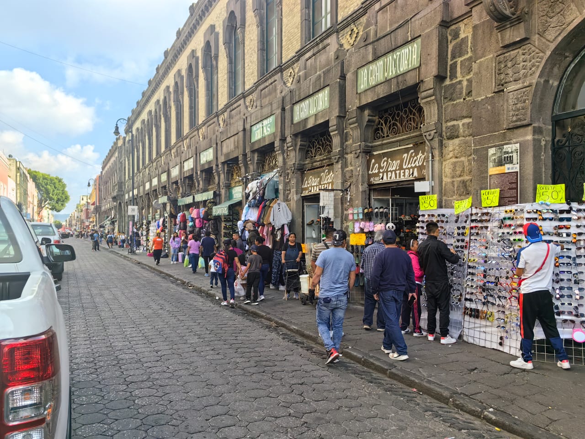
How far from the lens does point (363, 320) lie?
803 cm

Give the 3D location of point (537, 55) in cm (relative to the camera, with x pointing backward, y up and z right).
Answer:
(-660, 252, 377)

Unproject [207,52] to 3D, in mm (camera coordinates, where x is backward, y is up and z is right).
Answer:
(-23672, 9212, -4700)

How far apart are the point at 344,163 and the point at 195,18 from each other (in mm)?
17610

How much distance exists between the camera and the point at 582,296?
5680mm

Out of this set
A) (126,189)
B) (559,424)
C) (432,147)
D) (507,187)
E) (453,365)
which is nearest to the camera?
(559,424)

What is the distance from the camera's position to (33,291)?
208cm

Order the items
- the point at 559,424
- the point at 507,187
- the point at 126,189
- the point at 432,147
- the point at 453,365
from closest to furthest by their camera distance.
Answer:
the point at 559,424
the point at 453,365
the point at 507,187
the point at 432,147
the point at 126,189

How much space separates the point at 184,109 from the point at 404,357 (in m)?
24.8

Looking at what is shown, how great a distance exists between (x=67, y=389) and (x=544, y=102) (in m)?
7.22

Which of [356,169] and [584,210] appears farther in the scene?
[356,169]

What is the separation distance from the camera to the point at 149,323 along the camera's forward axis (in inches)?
325

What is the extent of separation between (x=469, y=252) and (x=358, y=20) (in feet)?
23.0

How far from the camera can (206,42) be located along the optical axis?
2336 centimetres

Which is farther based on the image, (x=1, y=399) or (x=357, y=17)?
(x=357, y=17)

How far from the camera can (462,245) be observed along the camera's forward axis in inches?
277

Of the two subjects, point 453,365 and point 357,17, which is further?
point 357,17

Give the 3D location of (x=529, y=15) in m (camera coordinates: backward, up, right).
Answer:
(-6.67, 3.16, 3.68)

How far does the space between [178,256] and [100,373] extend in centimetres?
1857

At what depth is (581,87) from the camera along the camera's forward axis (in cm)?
654

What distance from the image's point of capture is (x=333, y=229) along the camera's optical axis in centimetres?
789

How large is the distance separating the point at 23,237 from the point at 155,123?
3526 centimetres

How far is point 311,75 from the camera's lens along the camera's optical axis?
1302cm
